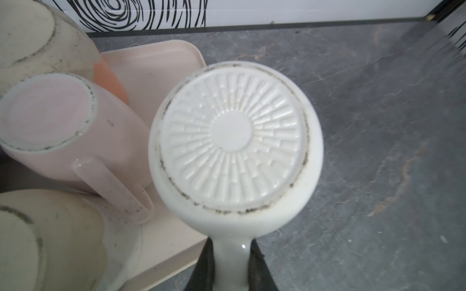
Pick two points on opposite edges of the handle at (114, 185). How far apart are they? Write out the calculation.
Actual size: about 7.3 cm
Endpoints: (80, 159), (152, 215)
Size in pixels = sqrt((152 - 80)^2 + (215 - 159)^2) = 91 px
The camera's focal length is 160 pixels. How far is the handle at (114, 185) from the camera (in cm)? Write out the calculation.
Distance from the camera = focal length * actual size / size in pixels = 160 * 7.3 / 91 = 12.8 cm
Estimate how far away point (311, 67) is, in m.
0.292
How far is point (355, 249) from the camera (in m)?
0.201
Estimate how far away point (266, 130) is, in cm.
7.5
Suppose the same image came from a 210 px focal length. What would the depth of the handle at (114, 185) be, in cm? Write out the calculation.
Distance from the camera = focal length * actual size / size in pixels = 210 * 7.3 / 91 = 16.8 cm
